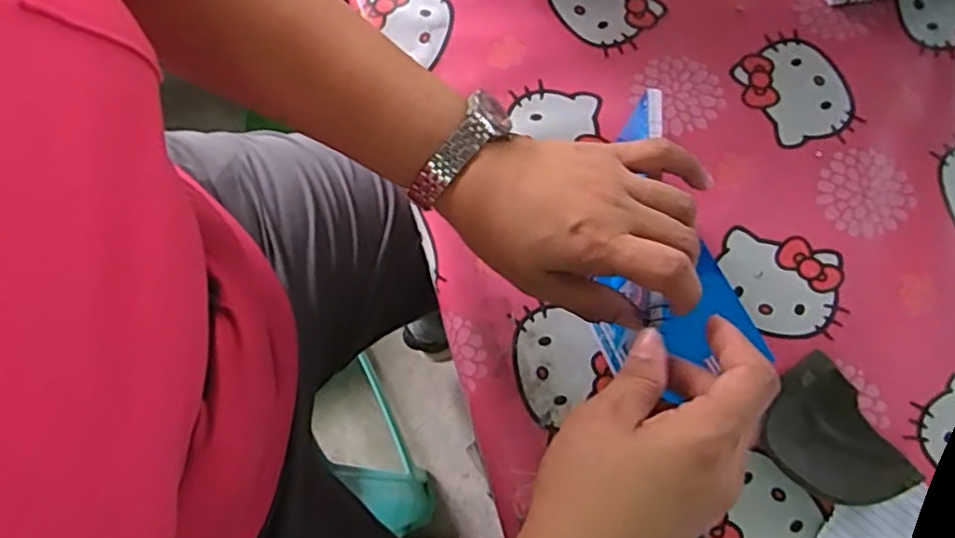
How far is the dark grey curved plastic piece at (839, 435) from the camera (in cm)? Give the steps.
Opposite edges: (784, 372), (887, 500)
Physical span ≈ 9.8 cm
Span in the image = √((887 - 784)² + (500 - 372)²) = 164 px
Focal length ≈ 680 px
Distance from the camera = focal length · physical span / span in the image = 680 · 9.8 / 164 = 40.6 cm
